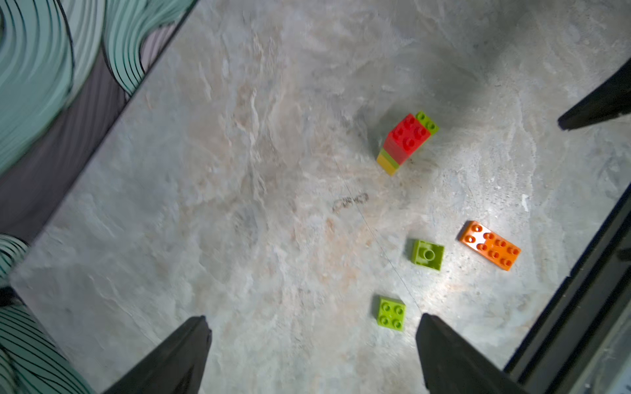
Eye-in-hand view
Where would you grab the joined green brick at (428, 252), its right or left side, to pull it in toward the middle of the image?
Left

If the photo is revealed on screen with an upward wipe, which of the red lego brick at (408, 136) or the lime green brick at (391, 317) shows up first?
The lime green brick

If the gripper moves right in the camera's view, relative to the joined green brick at (428, 252) is it heading toward it or away from it?
Toward it

